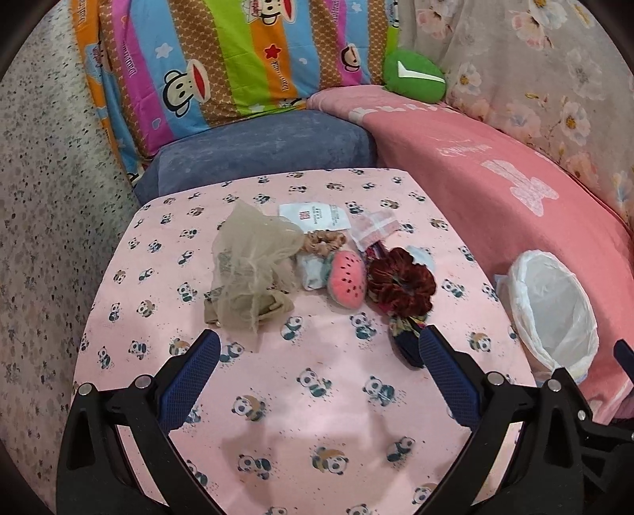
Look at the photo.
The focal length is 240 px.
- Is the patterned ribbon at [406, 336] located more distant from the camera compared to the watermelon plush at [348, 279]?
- No.
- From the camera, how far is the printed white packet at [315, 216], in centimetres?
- Around 39.2 centimetres.
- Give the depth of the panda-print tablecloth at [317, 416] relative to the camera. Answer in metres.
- Around 0.212 metres.
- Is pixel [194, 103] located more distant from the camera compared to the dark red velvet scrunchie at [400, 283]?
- Yes.
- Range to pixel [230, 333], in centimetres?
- Around 27.7 centimetres.
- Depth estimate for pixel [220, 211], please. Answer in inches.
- Around 17.4 inches.
